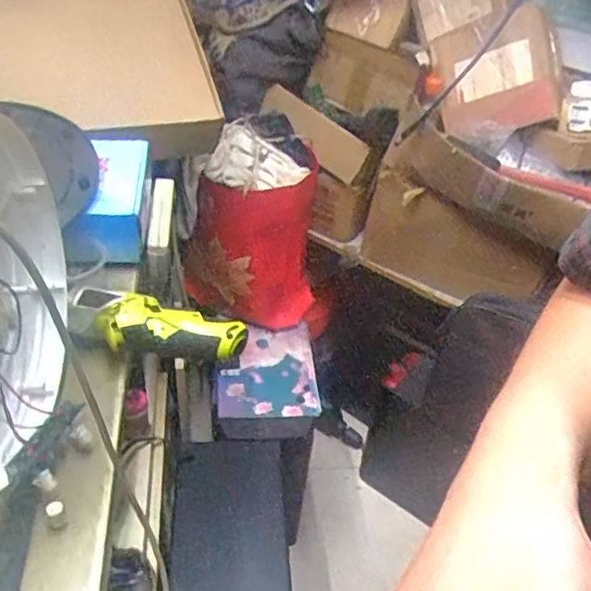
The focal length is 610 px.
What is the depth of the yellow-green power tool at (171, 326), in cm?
60.4
